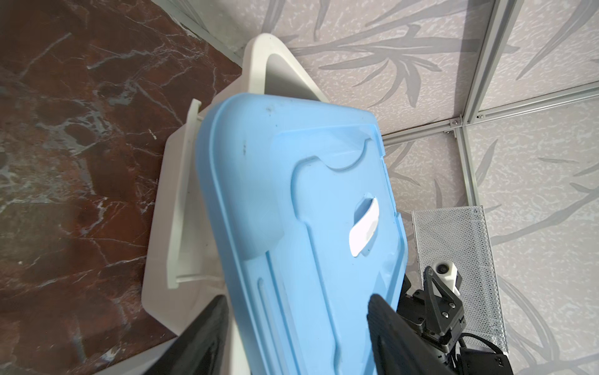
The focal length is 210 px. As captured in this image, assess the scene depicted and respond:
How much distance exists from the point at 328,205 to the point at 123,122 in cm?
22.6

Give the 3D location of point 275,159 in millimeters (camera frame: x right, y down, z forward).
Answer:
(-14, -15, 127)

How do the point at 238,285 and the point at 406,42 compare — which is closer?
the point at 238,285

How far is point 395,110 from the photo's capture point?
65.1 cm

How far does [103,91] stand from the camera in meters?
0.207

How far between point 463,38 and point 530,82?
31.5cm

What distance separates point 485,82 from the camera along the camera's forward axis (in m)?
0.460

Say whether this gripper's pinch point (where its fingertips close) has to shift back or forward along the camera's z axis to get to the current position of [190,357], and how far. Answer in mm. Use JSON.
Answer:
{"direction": "back", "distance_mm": 29}

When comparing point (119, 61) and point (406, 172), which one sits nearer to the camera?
point (119, 61)

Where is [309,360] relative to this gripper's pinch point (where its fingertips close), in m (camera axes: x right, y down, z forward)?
(0.008, 0.055, 0.042)

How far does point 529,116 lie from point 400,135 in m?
0.345

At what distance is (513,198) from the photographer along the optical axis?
62.7cm

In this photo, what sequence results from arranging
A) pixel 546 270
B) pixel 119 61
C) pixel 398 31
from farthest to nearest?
1. pixel 546 270
2. pixel 398 31
3. pixel 119 61

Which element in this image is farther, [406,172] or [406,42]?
[406,172]

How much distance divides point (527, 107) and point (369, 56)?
54.4 centimetres

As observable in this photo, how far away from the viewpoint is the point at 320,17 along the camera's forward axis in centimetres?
34.0

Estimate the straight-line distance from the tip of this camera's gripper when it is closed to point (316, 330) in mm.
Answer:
68

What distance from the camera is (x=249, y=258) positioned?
10.8 cm

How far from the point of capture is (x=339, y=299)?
16.9 centimetres

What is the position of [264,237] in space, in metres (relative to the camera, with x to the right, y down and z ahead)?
(-0.019, 0.026, 0.116)

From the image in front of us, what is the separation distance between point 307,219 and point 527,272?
0.817 m

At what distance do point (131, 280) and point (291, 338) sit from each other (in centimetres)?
18.1

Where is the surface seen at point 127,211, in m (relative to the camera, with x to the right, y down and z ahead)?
(-0.173, 0.024, 0.212)

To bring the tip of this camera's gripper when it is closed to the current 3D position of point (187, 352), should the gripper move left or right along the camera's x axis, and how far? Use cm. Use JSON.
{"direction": "left", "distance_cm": 3.3}

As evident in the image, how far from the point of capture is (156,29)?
0.847ft

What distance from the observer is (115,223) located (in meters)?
0.203

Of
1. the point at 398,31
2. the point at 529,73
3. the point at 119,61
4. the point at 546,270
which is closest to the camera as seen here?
the point at 119,61
